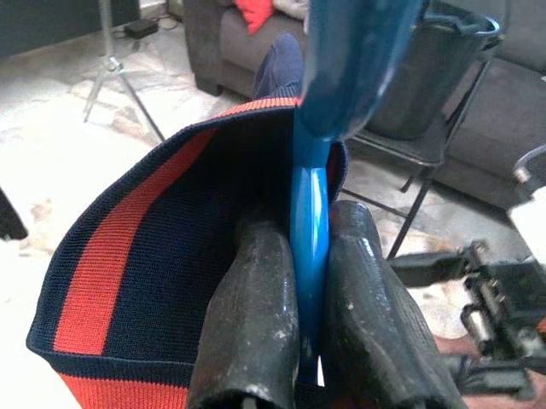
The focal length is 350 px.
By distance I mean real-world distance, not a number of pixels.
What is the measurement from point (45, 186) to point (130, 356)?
116.6 cm

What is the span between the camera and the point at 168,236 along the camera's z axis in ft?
0.323

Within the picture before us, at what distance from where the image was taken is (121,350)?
9.3 centimetres

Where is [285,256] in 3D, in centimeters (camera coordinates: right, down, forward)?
(0.2, 1.0, 6.7)

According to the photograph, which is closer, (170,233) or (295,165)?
(295,165)

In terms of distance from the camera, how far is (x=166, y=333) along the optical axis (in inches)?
3.82

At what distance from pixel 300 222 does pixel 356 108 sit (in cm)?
2.5

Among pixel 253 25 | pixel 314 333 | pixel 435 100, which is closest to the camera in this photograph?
pixel 314 333

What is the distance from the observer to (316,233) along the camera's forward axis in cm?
7.0

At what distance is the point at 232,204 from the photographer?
105mm

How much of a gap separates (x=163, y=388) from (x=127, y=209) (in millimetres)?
46

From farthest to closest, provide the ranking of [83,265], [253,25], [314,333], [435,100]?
[253,25] > [435,100] > [83,265] > [314,333]

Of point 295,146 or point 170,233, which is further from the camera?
point 170,233

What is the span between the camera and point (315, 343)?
2.67 inches

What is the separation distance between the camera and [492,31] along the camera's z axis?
789 mm

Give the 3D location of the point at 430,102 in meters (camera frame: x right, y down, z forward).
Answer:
(0.359, -0.233, 0.807)

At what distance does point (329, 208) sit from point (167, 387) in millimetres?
60

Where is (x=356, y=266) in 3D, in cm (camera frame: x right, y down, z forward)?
(1.5, 1.2, 6.4)

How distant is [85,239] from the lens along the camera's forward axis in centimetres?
8.8

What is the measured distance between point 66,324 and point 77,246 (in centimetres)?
2.0

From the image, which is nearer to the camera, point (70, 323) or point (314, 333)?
point (314, 333)

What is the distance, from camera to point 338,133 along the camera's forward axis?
0.065 meters

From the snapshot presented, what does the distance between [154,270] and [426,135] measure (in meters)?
0.887
